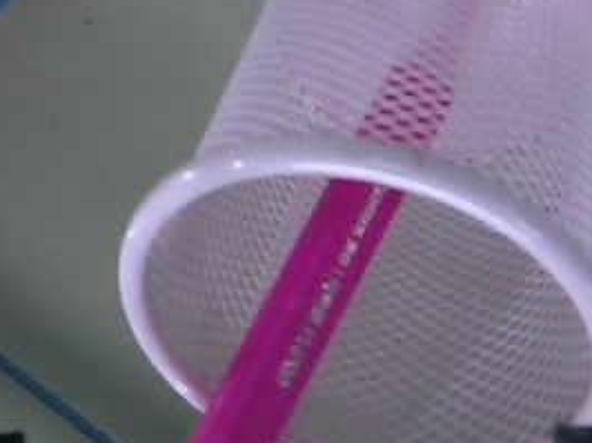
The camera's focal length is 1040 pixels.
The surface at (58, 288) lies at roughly 37 cm from the camera.
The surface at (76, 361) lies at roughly 41 cm from the camera.
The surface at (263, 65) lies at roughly 19 cm from the camera.
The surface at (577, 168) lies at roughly 18 cm from the camera.
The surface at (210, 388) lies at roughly 22 cm from the camera.
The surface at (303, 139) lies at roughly 16 cm from the camera.
